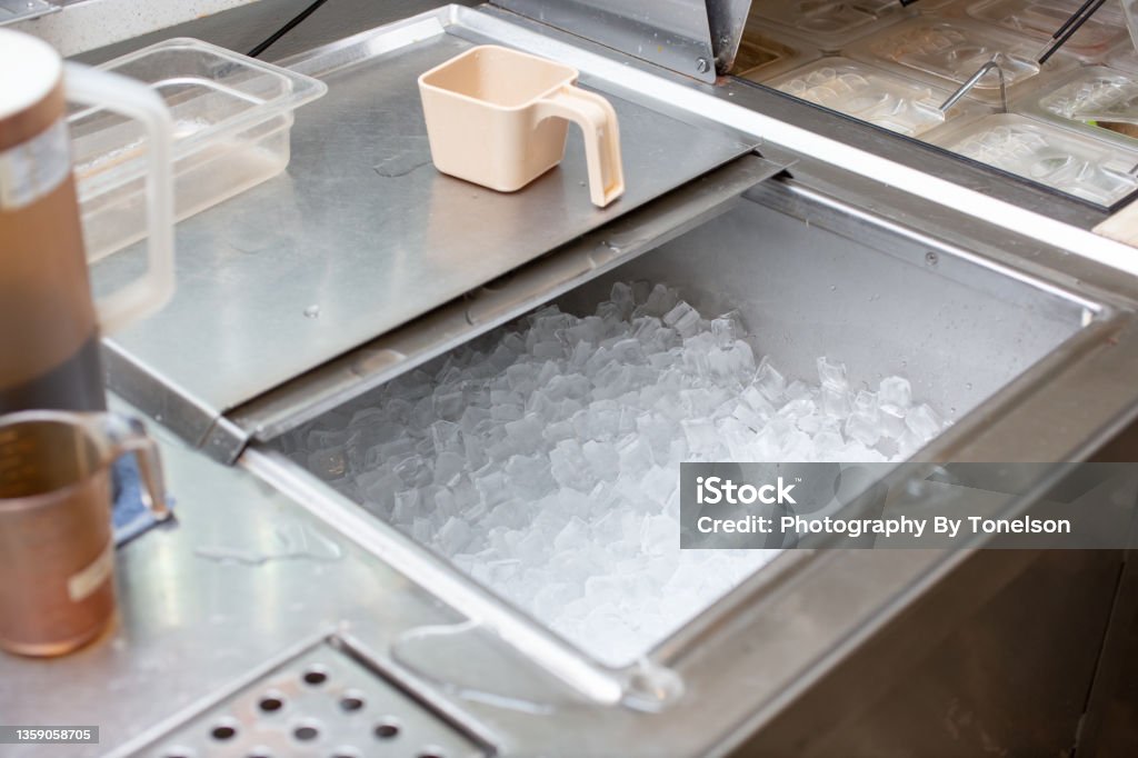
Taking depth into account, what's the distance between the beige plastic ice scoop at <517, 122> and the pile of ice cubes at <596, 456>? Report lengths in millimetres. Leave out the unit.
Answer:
243
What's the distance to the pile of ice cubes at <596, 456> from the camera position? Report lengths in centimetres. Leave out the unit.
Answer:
132.6
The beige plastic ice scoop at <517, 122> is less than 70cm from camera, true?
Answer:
No.
